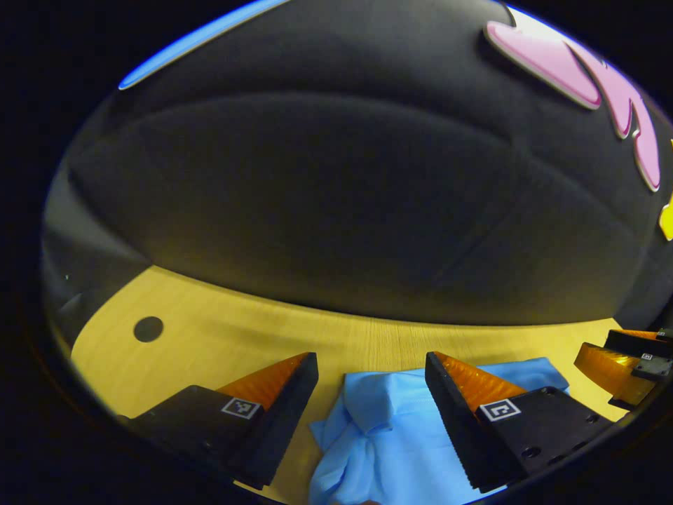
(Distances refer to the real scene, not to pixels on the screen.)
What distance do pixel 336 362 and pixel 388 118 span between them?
0.257 metres

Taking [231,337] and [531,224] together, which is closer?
[531,224]

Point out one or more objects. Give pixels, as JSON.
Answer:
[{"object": "light blue polo shirt", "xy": [389, 435]}]

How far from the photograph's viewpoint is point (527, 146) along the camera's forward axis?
93 millimetres

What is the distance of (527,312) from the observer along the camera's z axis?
0.719ft

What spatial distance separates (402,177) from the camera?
0.447 ft

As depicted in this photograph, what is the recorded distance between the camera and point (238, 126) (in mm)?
127

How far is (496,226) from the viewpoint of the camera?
0.477ft

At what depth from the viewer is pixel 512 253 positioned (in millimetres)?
159

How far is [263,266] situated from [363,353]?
0.516 feet

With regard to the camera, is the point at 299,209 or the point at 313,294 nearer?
the point at 299,209

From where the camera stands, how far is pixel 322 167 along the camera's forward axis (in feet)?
0.467

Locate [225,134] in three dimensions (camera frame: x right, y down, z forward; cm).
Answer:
(-8.8, -9.9, 13.2)

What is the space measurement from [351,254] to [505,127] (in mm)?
167

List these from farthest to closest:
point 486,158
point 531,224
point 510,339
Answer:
point 510,339
point 531,224
point 486,158

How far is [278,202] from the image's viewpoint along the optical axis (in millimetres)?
169

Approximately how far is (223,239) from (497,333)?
1.277 feet

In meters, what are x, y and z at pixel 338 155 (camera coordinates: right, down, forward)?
(-0.001, -0.071, 0.134)
